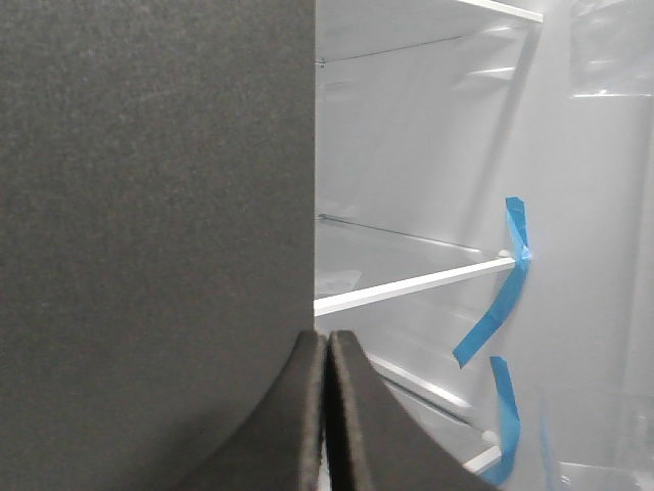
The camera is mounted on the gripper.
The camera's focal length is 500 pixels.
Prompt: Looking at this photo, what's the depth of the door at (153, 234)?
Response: 17.6 centimeters

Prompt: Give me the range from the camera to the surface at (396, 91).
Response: 63.5 centimeters

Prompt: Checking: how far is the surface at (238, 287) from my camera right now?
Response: 20.7 centimeters

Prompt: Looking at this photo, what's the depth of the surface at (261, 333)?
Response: 22.1 centimeters

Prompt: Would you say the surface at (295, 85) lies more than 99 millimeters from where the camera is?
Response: Yes

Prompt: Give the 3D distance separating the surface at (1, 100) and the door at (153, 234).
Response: 6.1 centimeters

